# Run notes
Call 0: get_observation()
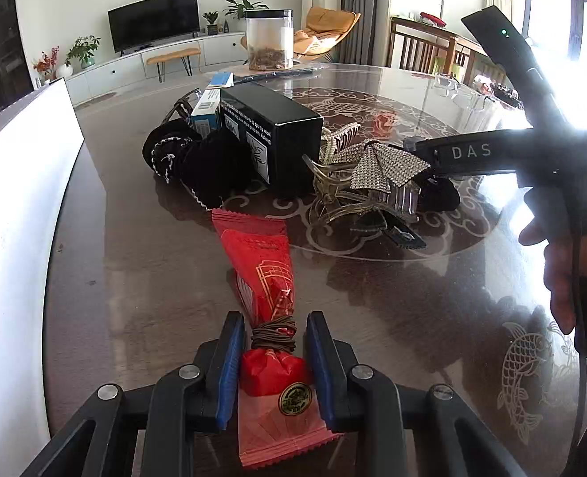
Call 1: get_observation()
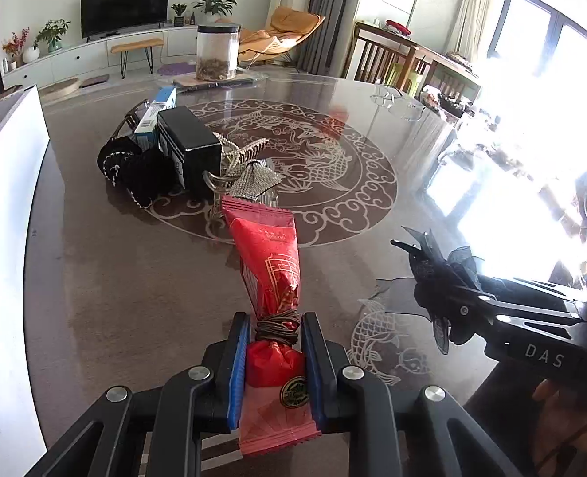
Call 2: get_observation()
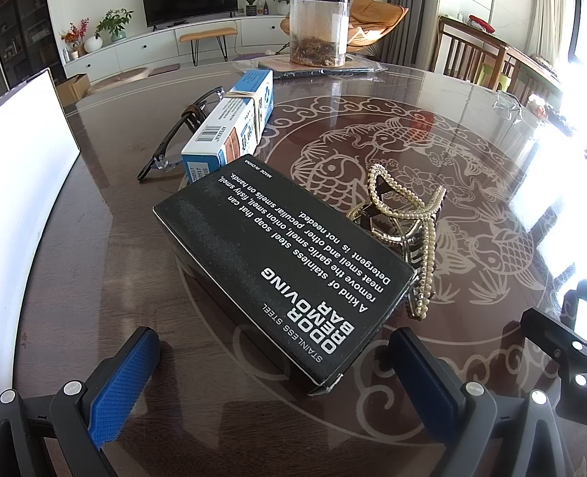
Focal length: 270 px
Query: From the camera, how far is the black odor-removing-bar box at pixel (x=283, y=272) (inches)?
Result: Estimated at 3.7 inches.
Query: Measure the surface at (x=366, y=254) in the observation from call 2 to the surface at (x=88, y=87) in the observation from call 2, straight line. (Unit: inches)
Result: roughly 117.0 inches
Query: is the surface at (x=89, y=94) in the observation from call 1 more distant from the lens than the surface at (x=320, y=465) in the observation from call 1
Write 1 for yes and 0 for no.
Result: 1
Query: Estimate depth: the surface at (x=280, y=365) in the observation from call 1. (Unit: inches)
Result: That's 3.6 inches.
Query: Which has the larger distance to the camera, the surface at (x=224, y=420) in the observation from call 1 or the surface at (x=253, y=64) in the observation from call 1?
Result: My answer is the surface at (x=253, y=64) in the observation from call 1.
